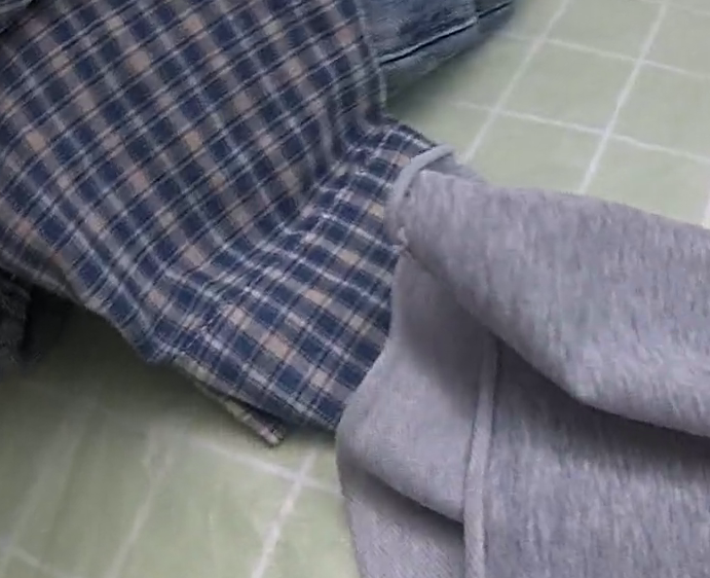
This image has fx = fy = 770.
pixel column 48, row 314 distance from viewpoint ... 23.2 cm
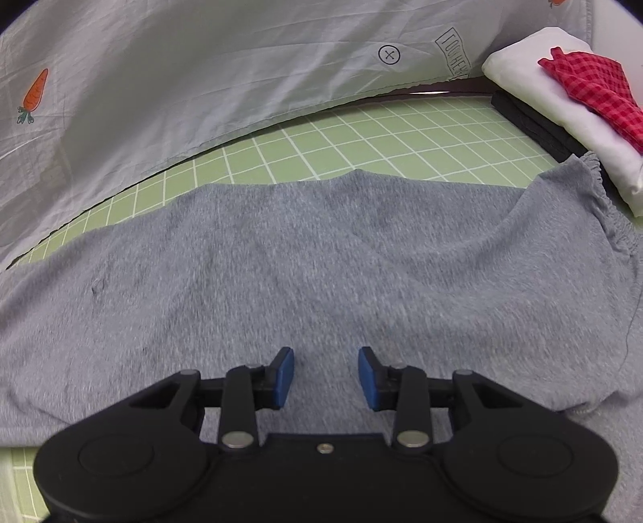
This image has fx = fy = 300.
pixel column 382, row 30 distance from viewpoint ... 27.5 cm
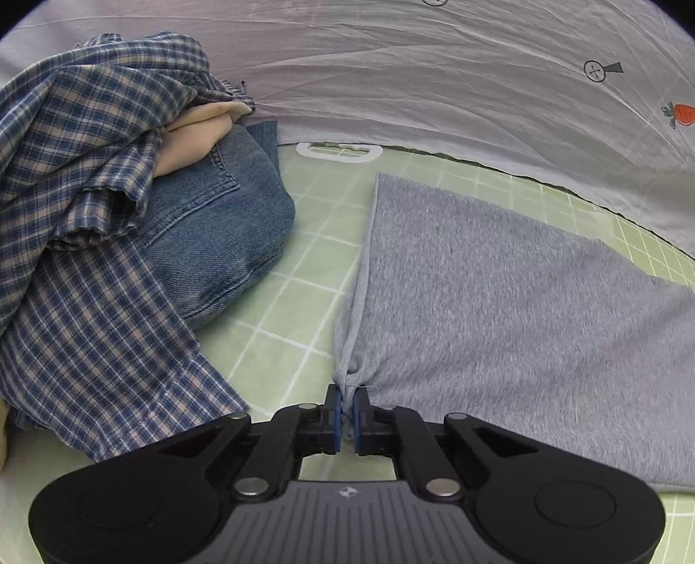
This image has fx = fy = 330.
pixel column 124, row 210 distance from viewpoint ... 13.0 cm
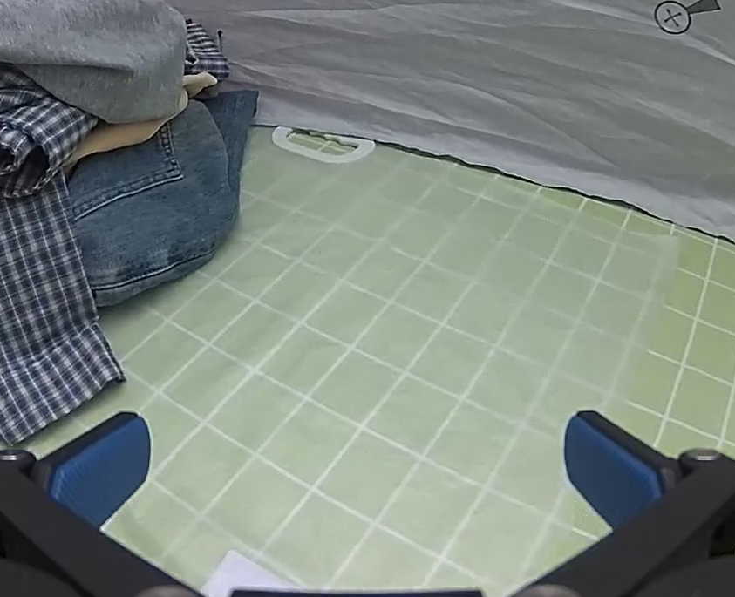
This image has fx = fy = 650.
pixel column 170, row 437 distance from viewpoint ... 36.3 cm
